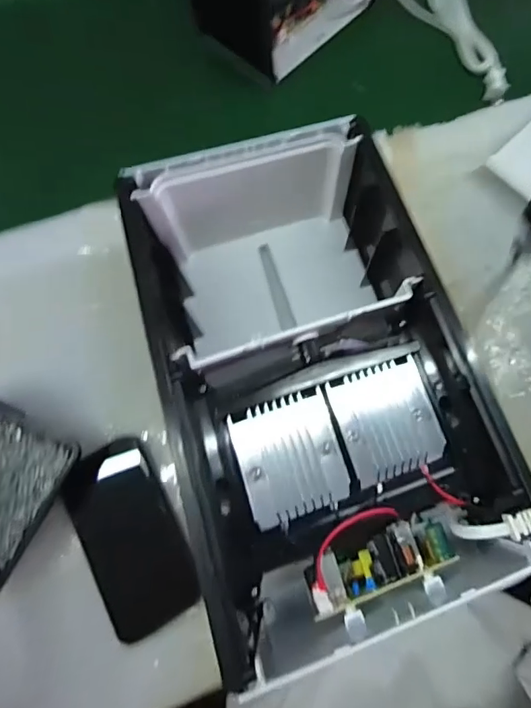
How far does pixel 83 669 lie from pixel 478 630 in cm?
35.0

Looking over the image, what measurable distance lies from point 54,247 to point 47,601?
318mm

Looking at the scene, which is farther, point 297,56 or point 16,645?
point 297,56

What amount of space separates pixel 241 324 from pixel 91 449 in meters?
0.169

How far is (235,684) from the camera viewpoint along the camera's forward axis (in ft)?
0.965

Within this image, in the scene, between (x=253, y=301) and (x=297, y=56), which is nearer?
(x=253, y=301)

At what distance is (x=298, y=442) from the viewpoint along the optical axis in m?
0.351

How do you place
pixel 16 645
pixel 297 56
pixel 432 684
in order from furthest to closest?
1. pixel 297 56
2. pixel 432 684
3. pixel 16 645

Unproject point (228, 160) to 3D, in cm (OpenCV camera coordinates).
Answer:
(-2.9, -16.0, 36.9)

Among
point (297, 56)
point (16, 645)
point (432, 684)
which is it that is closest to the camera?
point (16, 645)

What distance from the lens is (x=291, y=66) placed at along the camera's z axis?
56.4 cm

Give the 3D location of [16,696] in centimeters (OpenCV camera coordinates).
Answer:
(-18.0, 24.6, 43.4)

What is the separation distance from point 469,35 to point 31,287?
610mm

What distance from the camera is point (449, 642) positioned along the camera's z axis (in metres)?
0.490

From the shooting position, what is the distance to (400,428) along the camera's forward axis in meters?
0.348

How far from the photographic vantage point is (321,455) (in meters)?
0.351

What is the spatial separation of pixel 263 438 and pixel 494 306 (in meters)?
0.286

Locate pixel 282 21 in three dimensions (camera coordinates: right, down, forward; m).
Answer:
(0.021, -0.429, 0.546)

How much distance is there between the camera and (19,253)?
51.3cm

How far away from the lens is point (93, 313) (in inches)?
19.93

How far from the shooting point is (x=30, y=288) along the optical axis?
1.679 ft

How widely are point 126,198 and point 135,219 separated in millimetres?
18

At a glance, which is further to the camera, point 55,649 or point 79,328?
point 79,328
